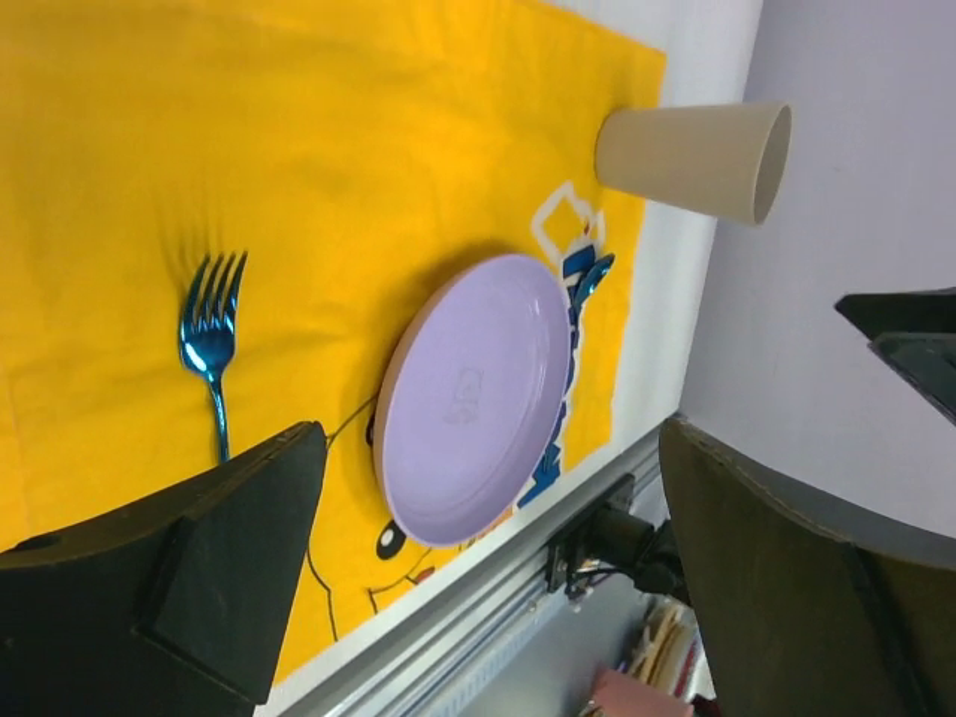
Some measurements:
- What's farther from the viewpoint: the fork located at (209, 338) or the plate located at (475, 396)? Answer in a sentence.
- Between the fork located at (209, 338) and the plate located at (475, 396), the object deeper in the scene is the plate.
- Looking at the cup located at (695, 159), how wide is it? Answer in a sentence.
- The width across the cup located at (695, 159) works out to 2.9 inches.
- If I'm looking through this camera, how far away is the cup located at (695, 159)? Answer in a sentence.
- Along the camera's viewing axis, the cup located at (695, 159) is 16.1 inches out.
